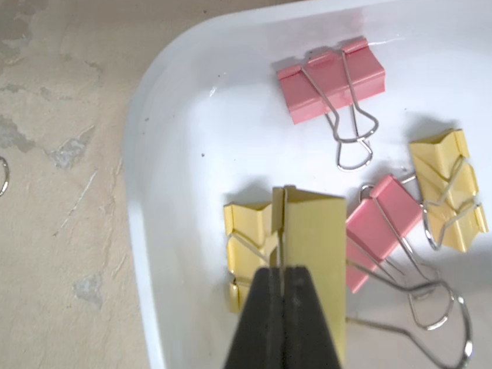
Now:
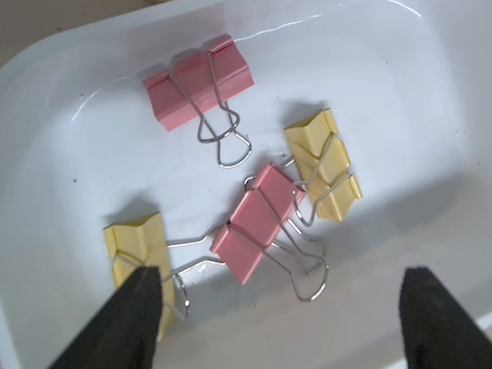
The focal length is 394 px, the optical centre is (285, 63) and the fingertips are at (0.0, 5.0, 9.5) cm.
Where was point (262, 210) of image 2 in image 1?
[379, 222]
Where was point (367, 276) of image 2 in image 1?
[484, 318]
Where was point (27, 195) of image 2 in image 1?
[168, 161]
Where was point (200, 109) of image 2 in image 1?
[328, 108]
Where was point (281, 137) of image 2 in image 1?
[404, 151]
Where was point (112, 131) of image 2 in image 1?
[241, 114]
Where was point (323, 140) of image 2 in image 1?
[452, 162]
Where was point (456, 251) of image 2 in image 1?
out of view
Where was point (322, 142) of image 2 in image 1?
[451, 164]
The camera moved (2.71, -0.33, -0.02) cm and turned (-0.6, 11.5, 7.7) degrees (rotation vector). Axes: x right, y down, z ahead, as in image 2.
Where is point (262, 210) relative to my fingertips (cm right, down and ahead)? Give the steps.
Match in image 1: (379, 222)
Lens distortion: small
Corrected for the turn = (379, 222) rotated by (0.6, -11.5, -7.7) degrees = (317, 204)
Disparity in x = 317 - 262 = 55 px
Pixels from centre = 317 - 285 = 32 px
Depth = (focal length * move right - pixels from centre * move ahead) / disparity = (394 * 2.71 - 32 * (-0.02)) / 55 = (1067.74 - (-0.64)) / 55 = 1068.38 / 55 = 19.4 cm
Right of the camera: about -1.2 cm
Down from the camera: about 6.8 cm
From the fingertips = (right, down, depth) - fingertips = (-1.2, 6.8, 19.4) - (0.0, 5.0, 9.5) = (-1.2, 1.8, 9.9) cm
Would closing now pinch that exact spot? no
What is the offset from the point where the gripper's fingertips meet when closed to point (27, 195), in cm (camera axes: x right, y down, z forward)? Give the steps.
Match in image 1: (168, 161)
Lens distortion: small
Corrected for the turn = (168, 161) rotated by (0.6, -11.5, -7.7) degrees = (92, 186)
Disparity in x = 92 - 27 = 65 px
Pixels from centre = 92 - 285 = -193 px
Depth = (focal length * move right - pixels from centre * move ahead) / disparity = (394 * 2.71 - (-193) * (-0.02)) / 65 = (1067.74 - 3.86) / 65 = 1063.88 / 65 = 16.4 cm
Right of the camera: about -10.7 cm
Down from the camera: about 5.2 cm
From the fingertips = (right, down, depth) - fingertips = (-10.7, 5.2, 16.4) - (0.0, 5.0, 9.5) = (-10.7, 0.2, 6.9) cm
Would closing now pinch that exact spot? no
